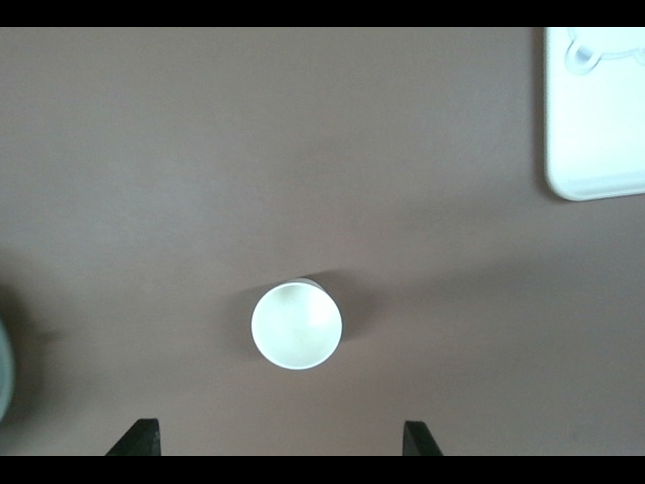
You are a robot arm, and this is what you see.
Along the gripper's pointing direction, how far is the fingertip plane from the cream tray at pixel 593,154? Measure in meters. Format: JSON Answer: {"result_m": 0.248}
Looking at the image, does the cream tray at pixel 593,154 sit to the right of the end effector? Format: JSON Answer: {"result": true}
